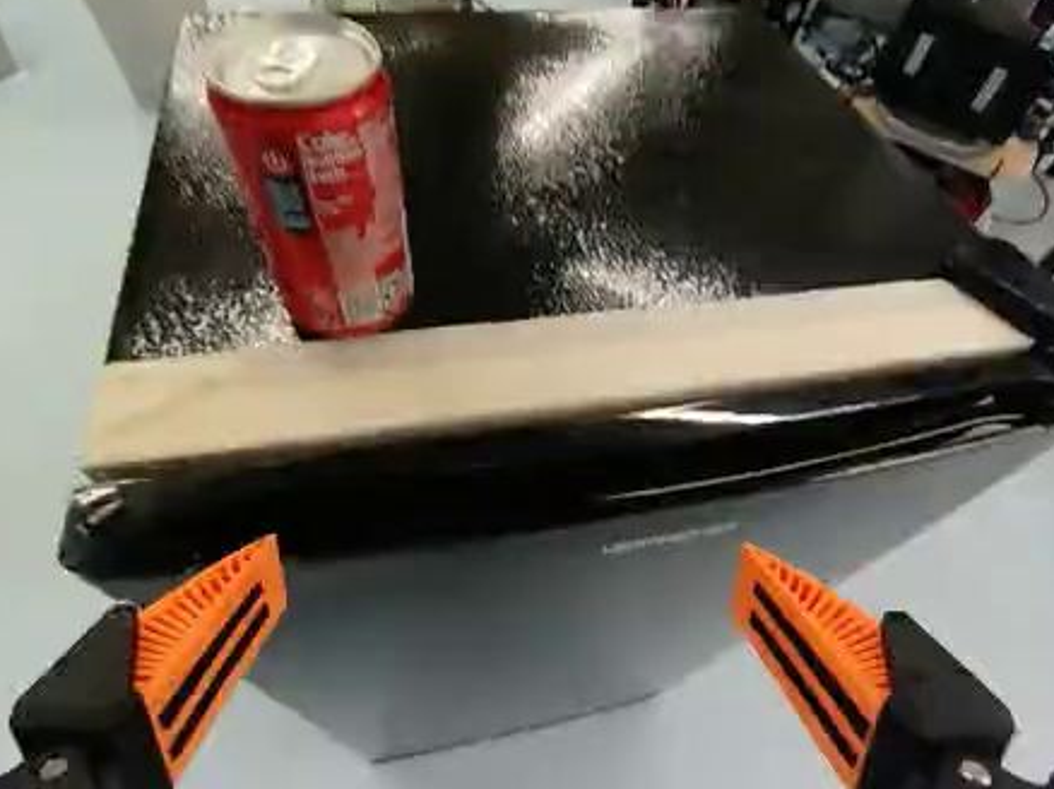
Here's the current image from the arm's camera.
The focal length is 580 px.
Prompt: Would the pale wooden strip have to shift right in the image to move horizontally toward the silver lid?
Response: no

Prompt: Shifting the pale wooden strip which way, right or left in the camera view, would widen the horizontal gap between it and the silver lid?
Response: right

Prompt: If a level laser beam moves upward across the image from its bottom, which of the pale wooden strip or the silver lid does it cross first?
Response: the pale wooden strip

